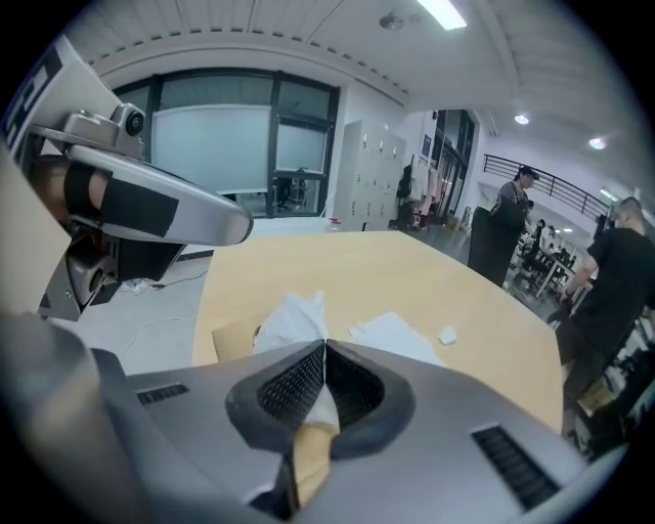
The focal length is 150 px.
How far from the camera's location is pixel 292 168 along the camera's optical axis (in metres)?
2.05

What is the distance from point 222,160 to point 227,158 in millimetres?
72

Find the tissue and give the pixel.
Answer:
[292, 318]

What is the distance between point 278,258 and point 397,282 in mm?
355

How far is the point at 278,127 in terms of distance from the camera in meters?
1.64

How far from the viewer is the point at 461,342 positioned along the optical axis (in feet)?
0.80

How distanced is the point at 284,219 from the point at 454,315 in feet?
7.81

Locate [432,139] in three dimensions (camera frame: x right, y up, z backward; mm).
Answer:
(2286, 2693, -2428)

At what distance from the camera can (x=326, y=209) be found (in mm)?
2481

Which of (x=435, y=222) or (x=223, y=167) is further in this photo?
(x=435, y=222)

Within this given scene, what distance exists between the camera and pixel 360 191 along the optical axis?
1.92 metres

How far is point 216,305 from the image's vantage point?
271 mm

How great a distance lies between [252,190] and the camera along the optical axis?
1.95 metres

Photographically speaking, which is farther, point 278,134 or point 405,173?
point 405,173

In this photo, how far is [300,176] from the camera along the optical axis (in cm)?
212.9

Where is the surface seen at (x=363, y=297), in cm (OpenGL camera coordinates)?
(8.5, -7.7, -34.8)

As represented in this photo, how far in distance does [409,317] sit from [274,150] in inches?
92.46

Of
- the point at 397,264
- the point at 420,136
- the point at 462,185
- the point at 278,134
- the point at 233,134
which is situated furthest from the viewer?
the point at 462,185
